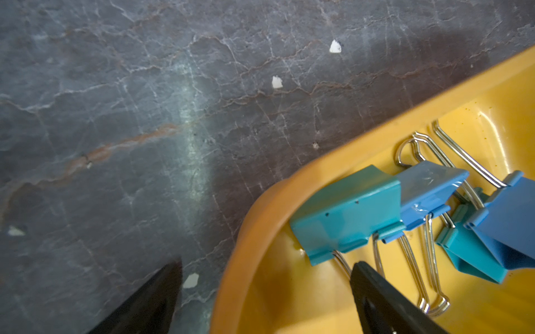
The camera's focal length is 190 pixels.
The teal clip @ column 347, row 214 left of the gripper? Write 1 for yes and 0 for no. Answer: 0
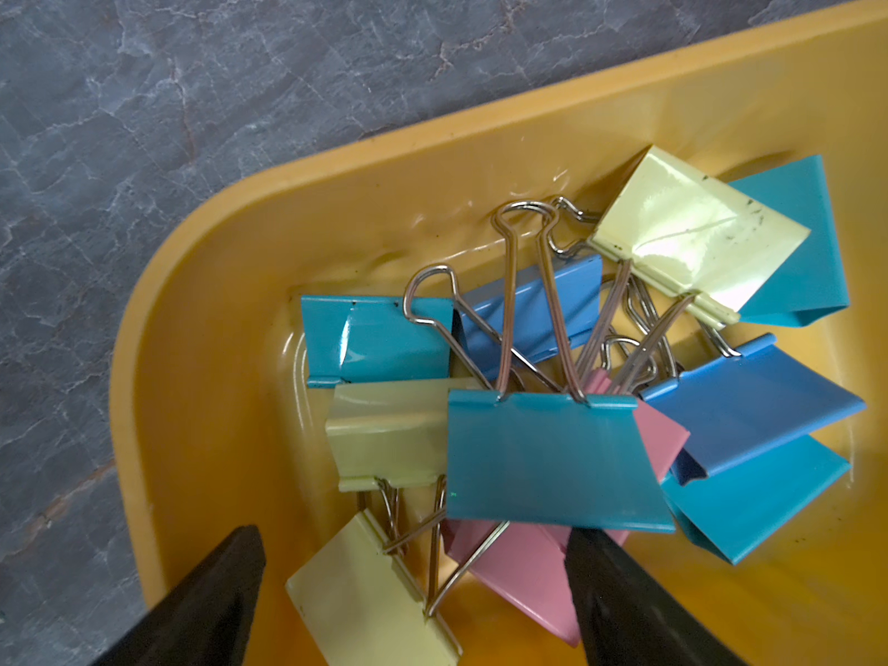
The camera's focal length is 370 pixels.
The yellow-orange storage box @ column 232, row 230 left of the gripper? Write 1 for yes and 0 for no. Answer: 1
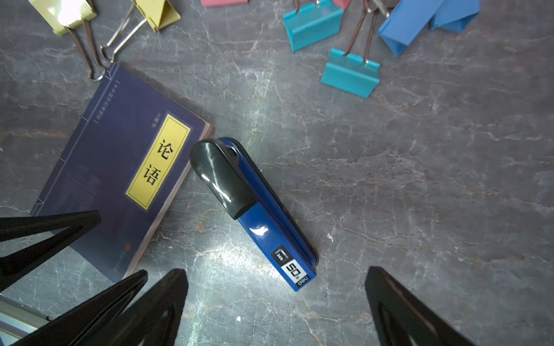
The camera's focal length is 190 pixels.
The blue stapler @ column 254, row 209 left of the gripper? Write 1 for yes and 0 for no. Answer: 1
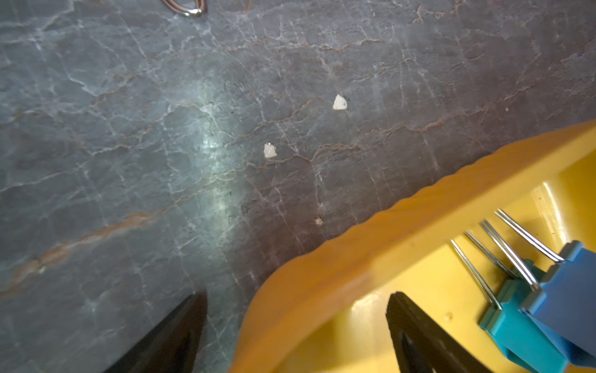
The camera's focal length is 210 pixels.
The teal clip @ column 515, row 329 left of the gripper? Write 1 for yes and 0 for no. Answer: 0
